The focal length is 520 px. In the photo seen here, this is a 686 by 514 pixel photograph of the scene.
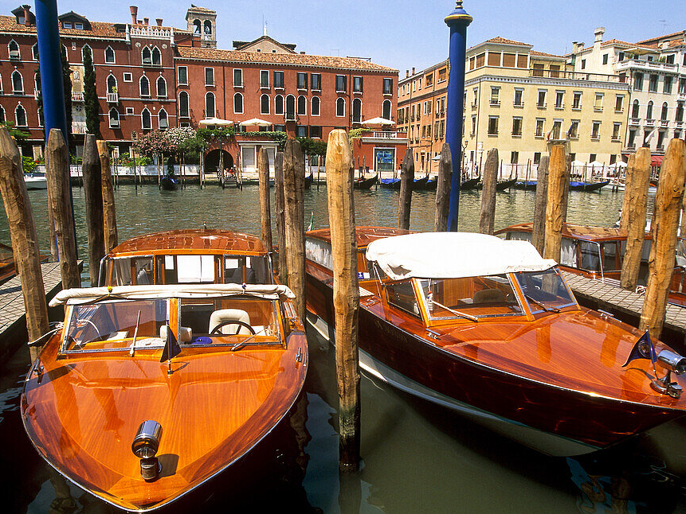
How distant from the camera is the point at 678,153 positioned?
561 centimetres

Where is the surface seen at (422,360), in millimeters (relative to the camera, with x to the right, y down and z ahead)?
(843, 1091, 5384)

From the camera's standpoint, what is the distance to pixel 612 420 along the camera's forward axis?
13.5ft

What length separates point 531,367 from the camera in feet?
14.8

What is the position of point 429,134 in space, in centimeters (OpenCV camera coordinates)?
(831, -1184, 4962)

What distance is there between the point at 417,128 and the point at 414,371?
49754 millimetres

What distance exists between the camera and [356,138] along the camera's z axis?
41.6m

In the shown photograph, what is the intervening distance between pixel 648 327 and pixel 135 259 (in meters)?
5.80

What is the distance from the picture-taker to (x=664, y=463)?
193 inches

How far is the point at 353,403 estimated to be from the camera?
15.7 feet

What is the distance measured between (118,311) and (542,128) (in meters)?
44.5

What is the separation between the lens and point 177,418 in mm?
3760

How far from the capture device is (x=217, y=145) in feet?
135

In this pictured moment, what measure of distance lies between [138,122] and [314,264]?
40350 mm

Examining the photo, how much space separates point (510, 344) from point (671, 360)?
1.36 meters

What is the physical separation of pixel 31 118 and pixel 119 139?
21.8 feet

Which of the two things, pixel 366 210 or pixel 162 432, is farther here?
pixel 366 210

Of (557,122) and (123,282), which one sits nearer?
(123,282)

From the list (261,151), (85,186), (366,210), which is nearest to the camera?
(85,186)

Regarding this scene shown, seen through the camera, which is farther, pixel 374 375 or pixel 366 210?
pixel 366 210

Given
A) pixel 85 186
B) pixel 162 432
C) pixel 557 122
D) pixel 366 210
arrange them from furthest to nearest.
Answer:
pixel 557 122 → pixel 366 210 → pixel 85 186 → pixel 162 432

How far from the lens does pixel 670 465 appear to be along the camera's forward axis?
4.88 metres

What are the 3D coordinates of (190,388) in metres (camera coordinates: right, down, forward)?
(-1.20, 1.04, 4.10)
